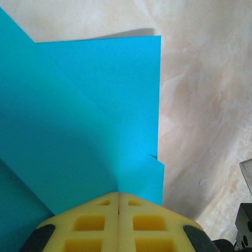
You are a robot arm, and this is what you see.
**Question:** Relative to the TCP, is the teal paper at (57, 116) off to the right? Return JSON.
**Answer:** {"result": false}

